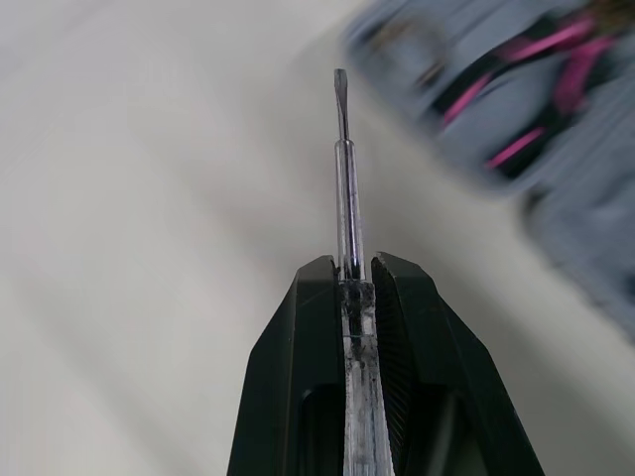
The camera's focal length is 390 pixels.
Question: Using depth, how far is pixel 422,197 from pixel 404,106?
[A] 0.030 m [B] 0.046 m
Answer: [B]

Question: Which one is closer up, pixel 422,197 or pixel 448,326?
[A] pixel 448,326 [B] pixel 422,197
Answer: [A]

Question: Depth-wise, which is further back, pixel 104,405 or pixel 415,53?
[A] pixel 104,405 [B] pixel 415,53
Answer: [B]

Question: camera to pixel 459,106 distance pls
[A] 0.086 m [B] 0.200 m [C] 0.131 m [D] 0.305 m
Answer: [B]

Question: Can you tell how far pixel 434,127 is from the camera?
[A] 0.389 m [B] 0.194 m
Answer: [B]

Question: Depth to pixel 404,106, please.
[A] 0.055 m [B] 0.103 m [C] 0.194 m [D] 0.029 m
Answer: [C]

